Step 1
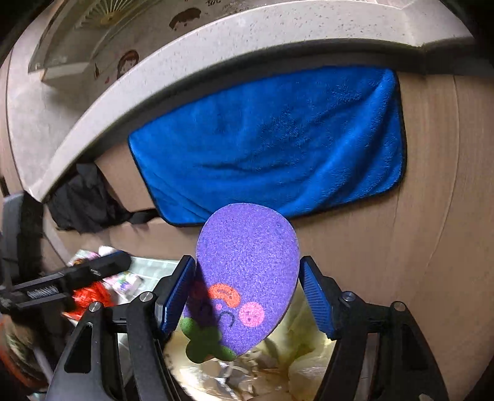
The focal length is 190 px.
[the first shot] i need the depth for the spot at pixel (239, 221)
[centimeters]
roughly 12.0 centimetres
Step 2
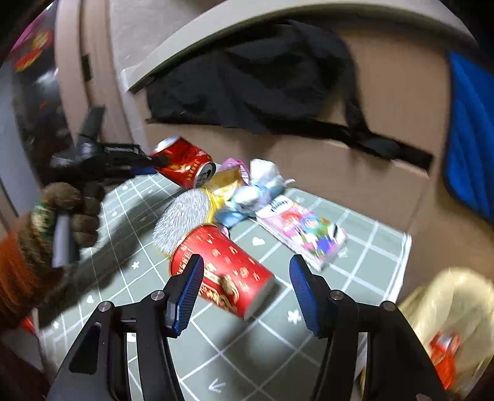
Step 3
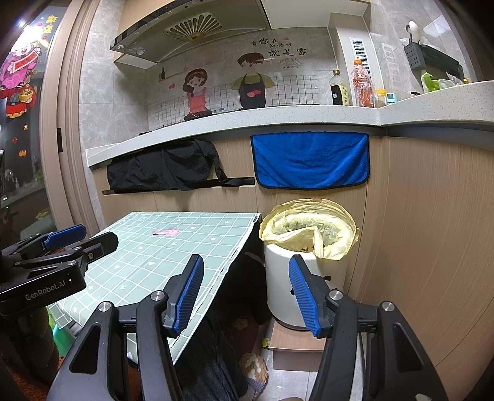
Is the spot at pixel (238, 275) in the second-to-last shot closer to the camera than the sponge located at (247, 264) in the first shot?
no
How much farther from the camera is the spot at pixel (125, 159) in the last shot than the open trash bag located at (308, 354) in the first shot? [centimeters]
56.8 centimetres
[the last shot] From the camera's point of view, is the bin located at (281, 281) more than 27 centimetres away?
yes
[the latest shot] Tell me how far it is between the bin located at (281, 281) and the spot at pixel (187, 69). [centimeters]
roughly 138.9 centimetres
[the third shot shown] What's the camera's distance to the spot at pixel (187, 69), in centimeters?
roughly 102.7 centimetres
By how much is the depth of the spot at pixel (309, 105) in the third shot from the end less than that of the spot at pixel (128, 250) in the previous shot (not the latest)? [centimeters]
8.8 centimetres
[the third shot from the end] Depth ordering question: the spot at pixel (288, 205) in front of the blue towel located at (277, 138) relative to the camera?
no
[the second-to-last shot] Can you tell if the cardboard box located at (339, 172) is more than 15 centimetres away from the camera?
yes
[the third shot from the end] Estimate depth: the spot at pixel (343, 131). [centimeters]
roughly 16.7 centimetres
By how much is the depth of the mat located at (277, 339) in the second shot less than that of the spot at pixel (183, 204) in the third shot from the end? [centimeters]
12.2 centimetres
